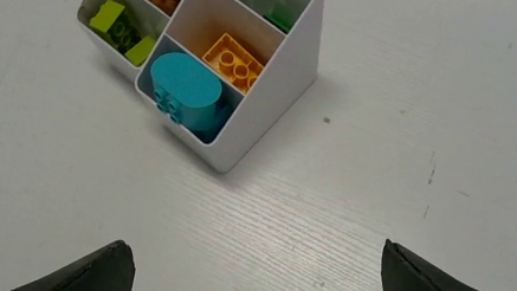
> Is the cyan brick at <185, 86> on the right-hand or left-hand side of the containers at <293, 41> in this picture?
left
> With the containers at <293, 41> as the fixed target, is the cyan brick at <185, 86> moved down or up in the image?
up
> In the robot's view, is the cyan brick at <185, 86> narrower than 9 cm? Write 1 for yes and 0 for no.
1
